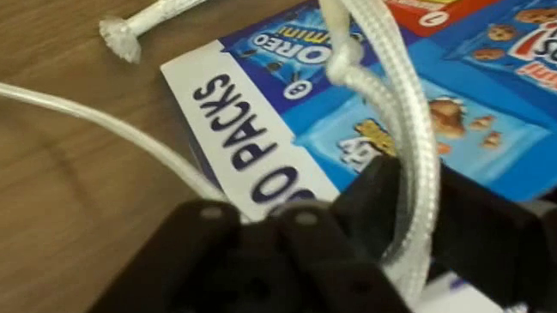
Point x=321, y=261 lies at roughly 11cm from the camera.
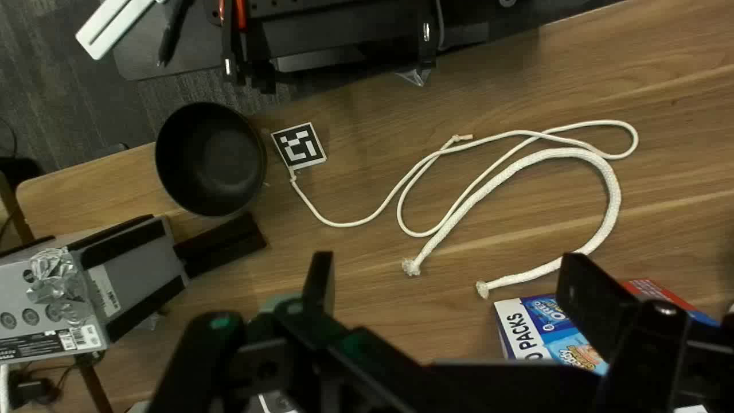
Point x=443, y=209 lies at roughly 66cm from the camera.
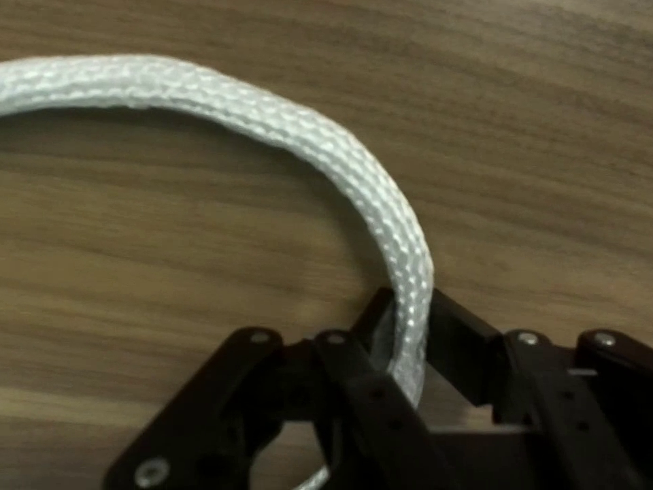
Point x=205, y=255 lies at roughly 16cm from the camera.
